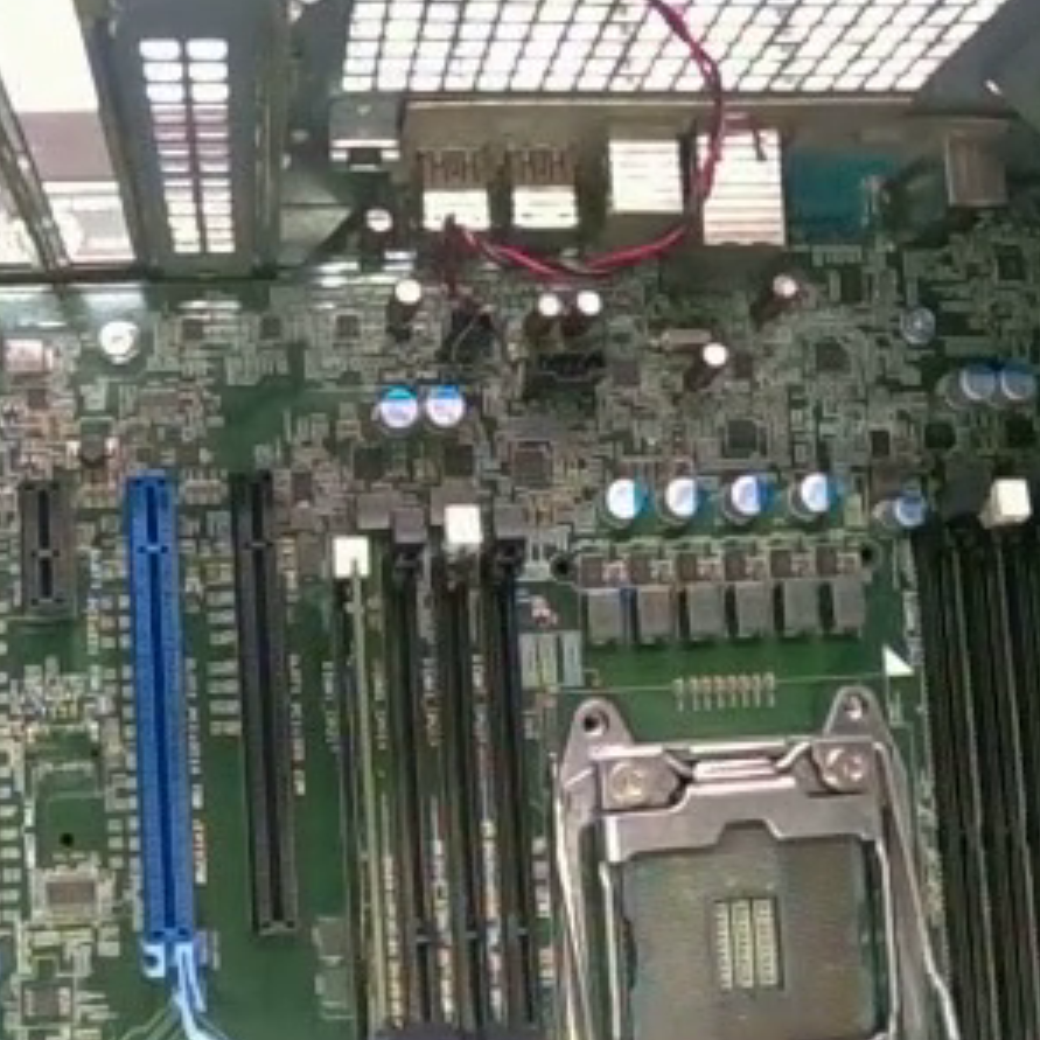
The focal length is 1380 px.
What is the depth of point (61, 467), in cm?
27.8
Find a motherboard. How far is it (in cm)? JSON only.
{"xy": [124, 705], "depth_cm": 27.5}
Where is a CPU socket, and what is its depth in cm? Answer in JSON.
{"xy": [754, 989], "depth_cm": 28.2}
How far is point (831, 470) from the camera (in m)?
0.296
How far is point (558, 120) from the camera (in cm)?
26.5
